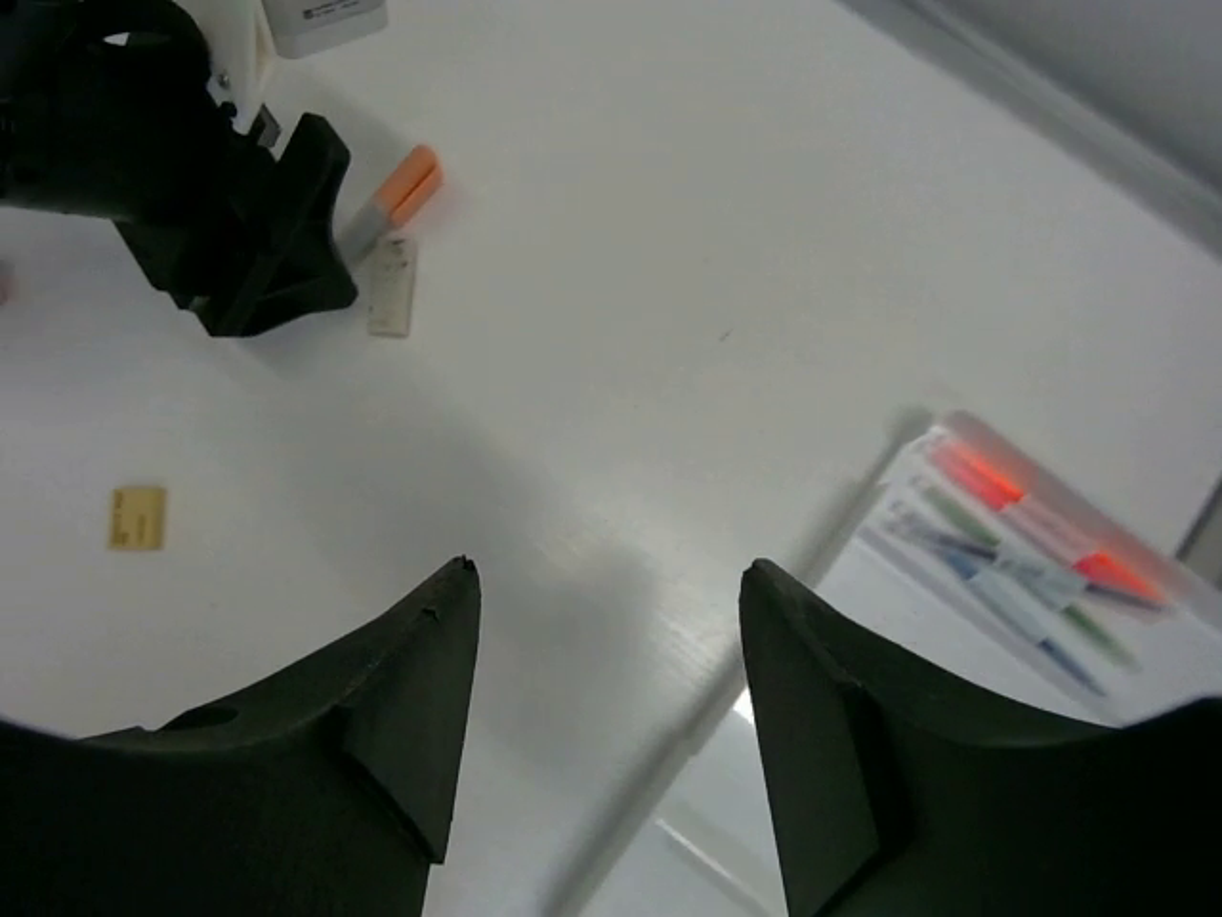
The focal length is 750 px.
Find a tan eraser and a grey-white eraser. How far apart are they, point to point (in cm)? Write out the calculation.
Tan eraser: at (136, 518), depth ≈ 38.6 cm
Grey-white eraser: at (390, 287), depth ≈ 40.7 cm
Offset in the image plane ≈ 17.7 cm
Depth offset = 40.7 − 38.6 = 2.1 cm
Total distance = √(offset in the image plane² + depth offset²) = √(17.7² + 2.1²) = 17.8 cm
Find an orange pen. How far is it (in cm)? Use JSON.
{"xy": [398, 191], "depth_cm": 40.4}
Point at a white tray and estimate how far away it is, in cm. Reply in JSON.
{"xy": [921, 621], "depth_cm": 39.6}
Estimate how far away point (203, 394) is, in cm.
40.4
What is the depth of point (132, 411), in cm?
40.2
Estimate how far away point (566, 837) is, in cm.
37.8
